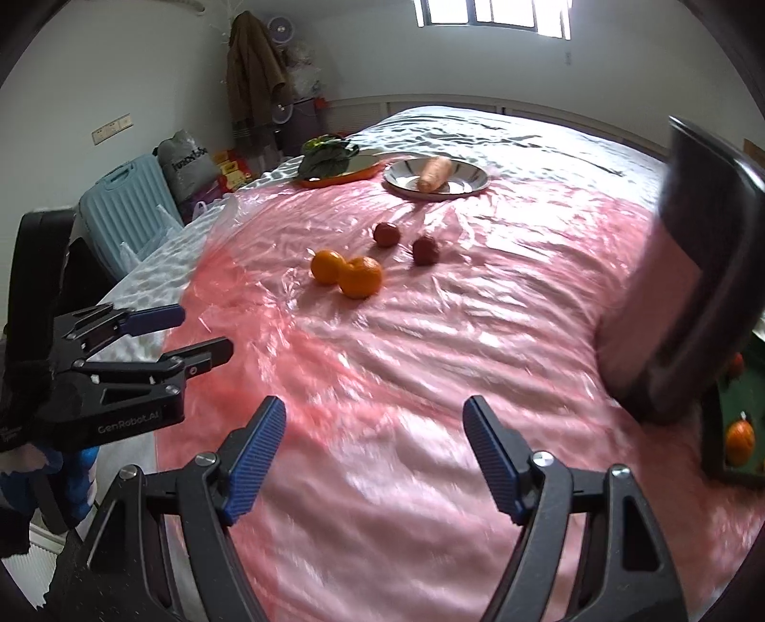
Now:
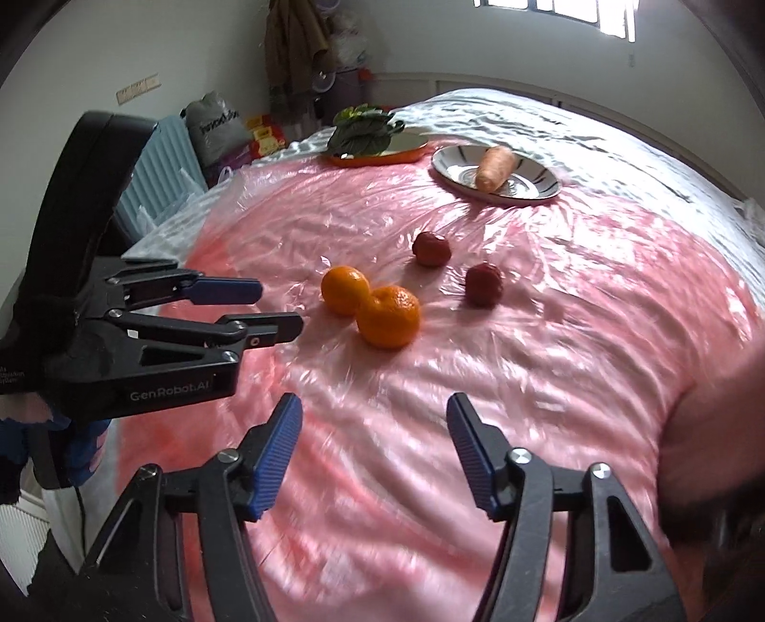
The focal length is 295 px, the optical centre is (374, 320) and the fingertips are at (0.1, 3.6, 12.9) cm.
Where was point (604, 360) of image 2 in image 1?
[522, 285]
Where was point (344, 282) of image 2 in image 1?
[327, 258]
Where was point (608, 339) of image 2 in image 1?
[525, 273]
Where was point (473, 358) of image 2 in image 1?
[421, 293]
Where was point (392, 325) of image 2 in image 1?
[364, 279]
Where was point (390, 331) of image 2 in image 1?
[362, 284]
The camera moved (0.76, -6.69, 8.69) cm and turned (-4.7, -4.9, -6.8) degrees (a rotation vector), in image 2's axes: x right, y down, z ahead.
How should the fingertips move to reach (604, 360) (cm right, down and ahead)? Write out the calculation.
Match in image 1: (522, 285)
Lens distortion: too large to triangulate
Depth ≈ 16.8 cm
Right of the camera ≈ 17.1 cm
Down from the camera ≈ 2.9 cm
From the fingertips = (right, down, depth) − fingertips = (17.1, 2.9, 16.8) − (0.1, 3.6, 12.9) = (17.0, -0.7, 3.9) cm
If I closed now, would that point be between the fingertips? no
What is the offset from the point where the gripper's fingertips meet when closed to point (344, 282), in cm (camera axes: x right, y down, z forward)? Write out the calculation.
Match in image 1: (327, 258)
Lens distortion: small
With the camera's turn undone = (327, 258) rotated by (4.7, 4.9, 6.8) degrees = (361, 229)
Disparity in y = 229 − 282 = -53 px
Pixels from centre = 229 − 320 = -91 px
Depth = (focal length × move down − pixels from centre × move ahead) ÷ disparity = (295 × (-6.69) − (-91) × 8.69) ÷ (-53) = (-1973.55 − (-790.79)) ÷ (-53) = -1182.76 ÷ (-53) = 22.3 cm
Right of the camera = (x − centre x) × depth ÷ focal length = (344 − 374) × 22.3 ÷ 295 = -2.3 cm
Down from the camera = (y − centre y) × depth ÷ focal length = (282 − 320) × 22.3 ÷ 295 = -2.9 cm
From the fingertips = (right, down, depth) − fingertips = (-2.3, -2.9, 22.3) − (0.1, 3.6, 12.9) = (-2.4, -6.5, 9.4) cm
If I closed now, would that point be between the fingertips? no
